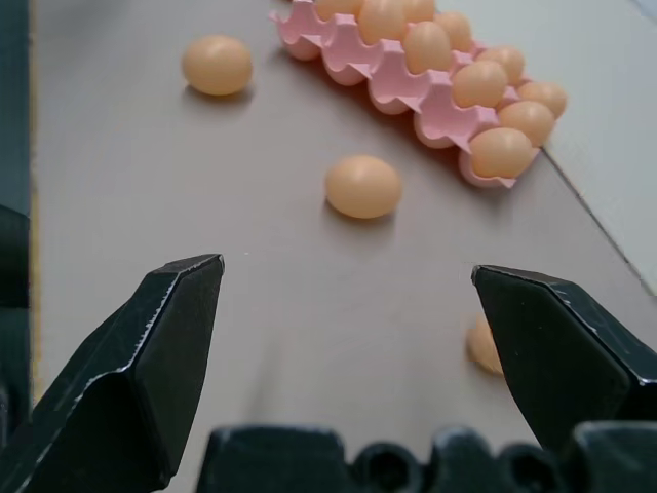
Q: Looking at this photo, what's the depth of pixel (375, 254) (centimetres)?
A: 24.8 cm
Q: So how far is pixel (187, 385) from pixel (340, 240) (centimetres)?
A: 18.0 cm
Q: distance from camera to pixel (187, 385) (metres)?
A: 0.074 m
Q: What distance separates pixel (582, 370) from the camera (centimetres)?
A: 6.5 cm
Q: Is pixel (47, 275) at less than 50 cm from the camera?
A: Yep
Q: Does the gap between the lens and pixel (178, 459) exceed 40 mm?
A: Yep
